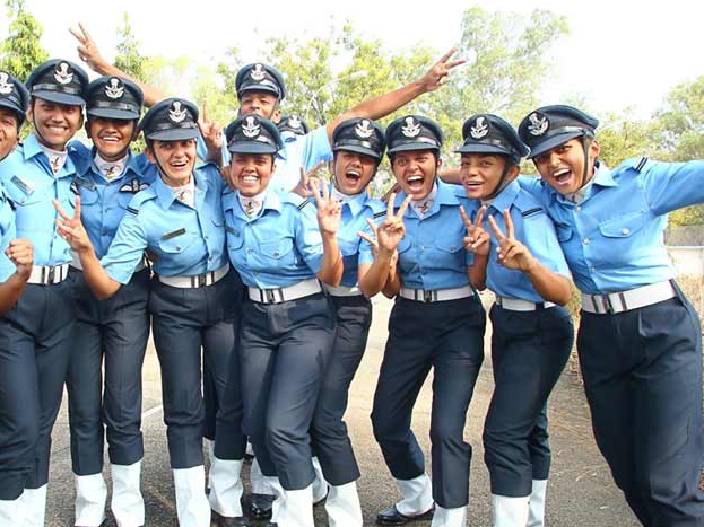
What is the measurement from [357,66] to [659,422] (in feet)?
79.8

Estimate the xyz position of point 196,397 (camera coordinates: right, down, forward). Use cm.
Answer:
(-94, 81, 380)

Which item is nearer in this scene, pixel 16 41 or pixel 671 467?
pixel 671 467

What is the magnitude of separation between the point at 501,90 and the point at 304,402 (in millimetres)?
45601

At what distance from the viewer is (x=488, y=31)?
1819 inches

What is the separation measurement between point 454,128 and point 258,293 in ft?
84.1

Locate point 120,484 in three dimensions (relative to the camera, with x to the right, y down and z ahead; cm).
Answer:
(-139, 133, 378)

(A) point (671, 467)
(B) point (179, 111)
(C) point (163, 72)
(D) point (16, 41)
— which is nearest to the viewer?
(A) point (671, 467)

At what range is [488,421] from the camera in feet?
11.5

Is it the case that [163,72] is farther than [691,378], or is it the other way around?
[163,72]

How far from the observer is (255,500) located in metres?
4.26

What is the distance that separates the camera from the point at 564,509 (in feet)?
14.2

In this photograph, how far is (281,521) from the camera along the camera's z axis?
11.9ft

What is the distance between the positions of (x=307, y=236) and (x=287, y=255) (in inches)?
6.5

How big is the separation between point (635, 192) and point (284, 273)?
1.91m

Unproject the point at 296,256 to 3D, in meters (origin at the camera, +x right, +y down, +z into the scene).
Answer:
(-0.33, -0.04, 3.77)

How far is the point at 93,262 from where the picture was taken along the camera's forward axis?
11.2ft

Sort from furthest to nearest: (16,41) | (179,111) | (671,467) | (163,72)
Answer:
(163,72)
(16,41)
(179,111)
(671,467)

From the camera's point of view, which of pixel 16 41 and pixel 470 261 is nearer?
pixel 470 261

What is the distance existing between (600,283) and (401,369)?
122cm

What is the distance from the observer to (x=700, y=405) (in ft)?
10.2

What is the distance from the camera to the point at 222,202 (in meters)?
3.97

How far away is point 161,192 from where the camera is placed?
148 inches
